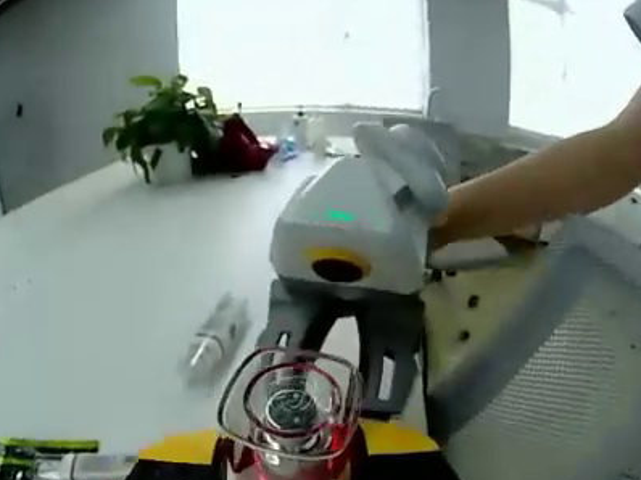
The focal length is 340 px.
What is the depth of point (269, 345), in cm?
18.7
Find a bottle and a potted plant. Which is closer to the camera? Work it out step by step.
Bottle: at (215, 342), depth ≈ 31.9 cm
Potted plant: at (158, 136), depth ≈ 88.6 cm
Comparison: 31.9 < 88.6
Closer: bottle
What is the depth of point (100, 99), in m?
2.276
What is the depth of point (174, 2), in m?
1.888
